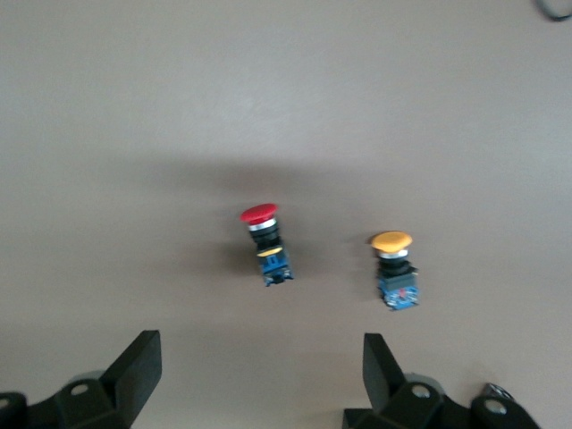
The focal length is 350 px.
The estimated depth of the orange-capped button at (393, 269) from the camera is 0.36 m.
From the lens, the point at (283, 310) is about 0.39 m away.
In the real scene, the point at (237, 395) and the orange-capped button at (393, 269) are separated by 0.24 m, point to point.
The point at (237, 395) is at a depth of 0.41 m.
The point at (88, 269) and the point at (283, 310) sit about 0.21 m from each other.
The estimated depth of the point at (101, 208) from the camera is 0.35 m.
